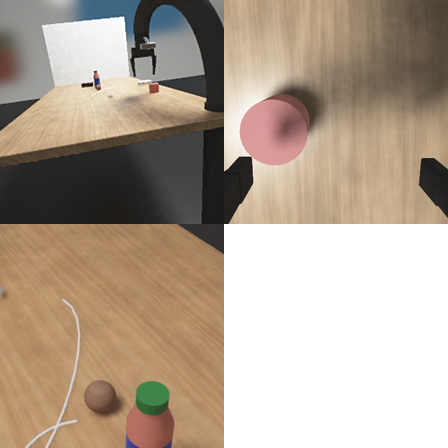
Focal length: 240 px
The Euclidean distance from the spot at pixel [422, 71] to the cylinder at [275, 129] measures 14.2 cm.
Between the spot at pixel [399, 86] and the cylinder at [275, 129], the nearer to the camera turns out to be the cylinder at [275, 129].
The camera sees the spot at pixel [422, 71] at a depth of 22.2 cm.
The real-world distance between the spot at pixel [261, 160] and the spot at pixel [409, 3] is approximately 18.2 cm.
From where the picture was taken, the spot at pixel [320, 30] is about 20.9 cm away.
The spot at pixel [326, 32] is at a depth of 21.0 cm.
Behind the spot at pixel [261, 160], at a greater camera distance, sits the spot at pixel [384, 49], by 3.9 cm.
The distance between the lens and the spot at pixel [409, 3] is 21.1 cm.
